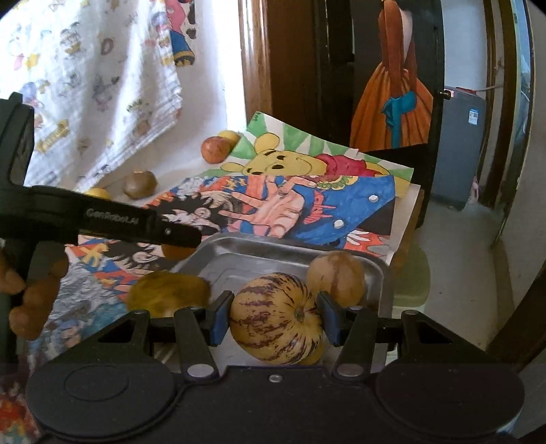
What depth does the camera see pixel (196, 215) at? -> 34.8 cm
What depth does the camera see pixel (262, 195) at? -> 34.6 cm
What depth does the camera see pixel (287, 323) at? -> 10.6 cm
